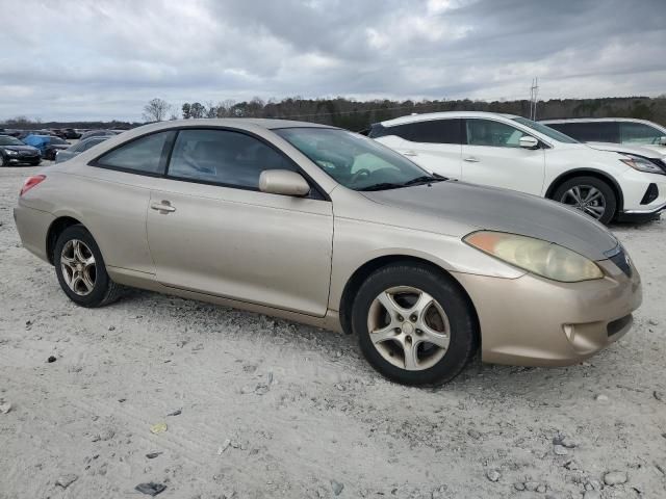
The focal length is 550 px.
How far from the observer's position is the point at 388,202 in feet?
10.5

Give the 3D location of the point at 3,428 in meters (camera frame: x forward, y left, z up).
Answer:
(2.71, 1.61, -0.88)

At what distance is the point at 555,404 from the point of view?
9.70 feet

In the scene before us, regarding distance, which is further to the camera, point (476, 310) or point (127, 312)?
point (127, 312)

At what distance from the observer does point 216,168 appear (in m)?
3.74

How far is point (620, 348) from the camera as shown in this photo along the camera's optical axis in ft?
11.9

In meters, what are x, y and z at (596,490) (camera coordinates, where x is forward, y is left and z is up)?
(2.25, -1.07, -0.98)

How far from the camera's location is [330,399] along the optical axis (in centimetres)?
302

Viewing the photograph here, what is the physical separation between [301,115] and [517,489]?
2982cm

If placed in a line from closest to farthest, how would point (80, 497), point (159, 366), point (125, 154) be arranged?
point (80, 497), point (159, 366), point (125, 154)

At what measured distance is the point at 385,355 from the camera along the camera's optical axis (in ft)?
10.3

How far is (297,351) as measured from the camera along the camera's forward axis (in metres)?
3.62

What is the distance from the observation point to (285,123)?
403 cm

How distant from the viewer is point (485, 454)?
2.52 m

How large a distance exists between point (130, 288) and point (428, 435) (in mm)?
3124

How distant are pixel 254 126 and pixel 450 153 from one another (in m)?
5.13

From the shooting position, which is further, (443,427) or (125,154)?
(125,154)

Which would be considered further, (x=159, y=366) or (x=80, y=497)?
(x=159, y=366)

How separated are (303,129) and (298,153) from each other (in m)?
0.55

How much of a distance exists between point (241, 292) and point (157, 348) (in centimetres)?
72

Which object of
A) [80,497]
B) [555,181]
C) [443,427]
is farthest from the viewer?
[555,181]

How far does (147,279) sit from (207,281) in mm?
595

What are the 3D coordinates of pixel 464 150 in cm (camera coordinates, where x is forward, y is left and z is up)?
(825, -196, 148)
